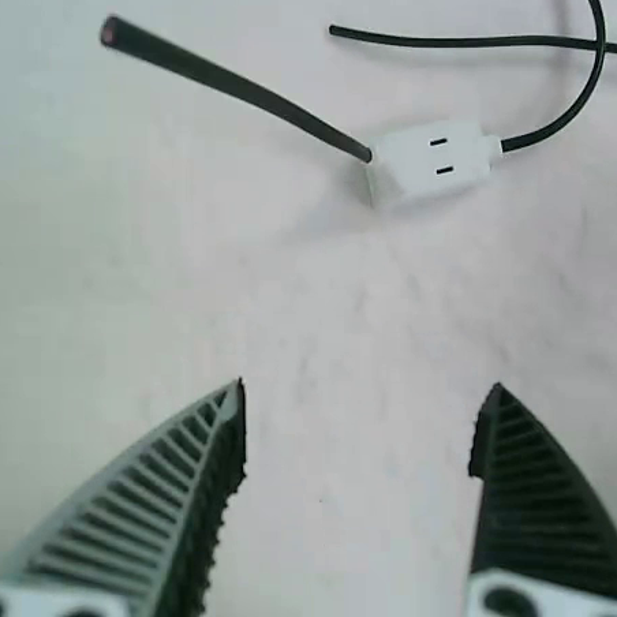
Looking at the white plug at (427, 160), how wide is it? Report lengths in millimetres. The real width of the white plug at (427, 160) is roughly 31 mm.
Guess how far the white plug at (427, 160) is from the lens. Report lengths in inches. The distance from the camera to the white plug at (427, 160) is 10.5 in.
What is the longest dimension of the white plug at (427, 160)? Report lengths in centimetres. The overall length of the white plug at (427, 160) works out to 5.7 cm.
